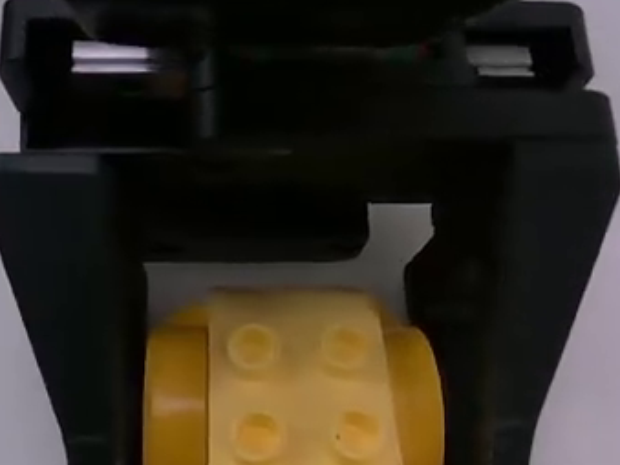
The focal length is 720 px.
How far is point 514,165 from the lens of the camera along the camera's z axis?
0.113m

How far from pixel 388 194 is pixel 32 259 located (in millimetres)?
65

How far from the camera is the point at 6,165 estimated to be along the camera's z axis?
103 mm

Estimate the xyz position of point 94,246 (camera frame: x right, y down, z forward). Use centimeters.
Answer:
(-3.2, 0.2, 10.6)

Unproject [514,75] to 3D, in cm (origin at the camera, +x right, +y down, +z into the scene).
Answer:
(3.6, -2.7, 12.9)

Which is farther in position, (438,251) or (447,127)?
(438,251)

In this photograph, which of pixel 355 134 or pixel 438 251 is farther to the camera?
pixel 438 251

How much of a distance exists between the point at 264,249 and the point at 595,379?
8.6 centimetres

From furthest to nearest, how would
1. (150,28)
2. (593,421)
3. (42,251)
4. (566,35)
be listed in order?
(593,421) > (566,35) > (42,251) > (150,28)

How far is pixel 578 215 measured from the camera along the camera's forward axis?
11.5cm

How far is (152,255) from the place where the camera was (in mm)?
157

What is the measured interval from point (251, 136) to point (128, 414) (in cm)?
4.9

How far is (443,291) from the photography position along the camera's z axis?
0.138 meters

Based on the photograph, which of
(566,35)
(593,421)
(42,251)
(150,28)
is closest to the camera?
(150,28)

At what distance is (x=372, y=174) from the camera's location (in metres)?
0.125

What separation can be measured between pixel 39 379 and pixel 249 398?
68 mm

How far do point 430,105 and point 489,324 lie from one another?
0.119 feet

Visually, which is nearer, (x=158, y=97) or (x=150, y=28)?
(x=150, y=28)

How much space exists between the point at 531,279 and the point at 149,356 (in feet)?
0.212

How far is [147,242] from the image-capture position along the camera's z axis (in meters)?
0.150

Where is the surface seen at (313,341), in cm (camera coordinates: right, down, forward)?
(0.0, 1.9, 12.3)

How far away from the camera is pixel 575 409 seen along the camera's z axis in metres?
0.169

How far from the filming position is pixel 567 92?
0.117 m
